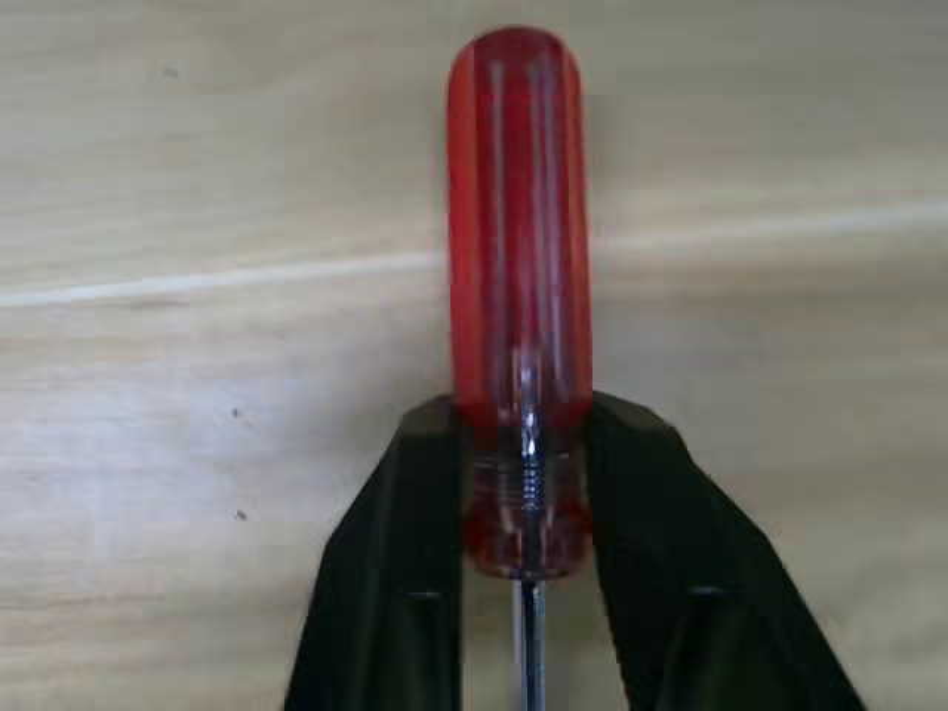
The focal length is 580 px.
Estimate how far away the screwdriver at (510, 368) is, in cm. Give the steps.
Actual size ≈ 2.1 cm
Endpoints: (454, 370), (590, 367)
Size in the image = √((590 − 454)² + (370 − 367)²) = 136 px
Distance from the camera = focal length × actual size / size in the image = 580 × 2.1 / 136 = 9.0 cm
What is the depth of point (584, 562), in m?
0.091
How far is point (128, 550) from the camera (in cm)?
10.1
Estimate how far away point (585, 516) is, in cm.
9.0
